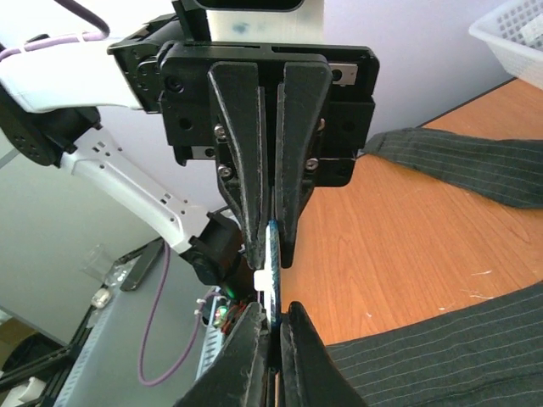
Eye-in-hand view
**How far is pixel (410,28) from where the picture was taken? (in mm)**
593

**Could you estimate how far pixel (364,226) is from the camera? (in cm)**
51.4

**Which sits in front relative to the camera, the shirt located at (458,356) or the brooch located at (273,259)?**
brooch

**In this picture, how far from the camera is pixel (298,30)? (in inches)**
5.5

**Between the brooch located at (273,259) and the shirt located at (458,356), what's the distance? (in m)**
0.313

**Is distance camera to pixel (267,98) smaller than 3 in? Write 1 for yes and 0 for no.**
0

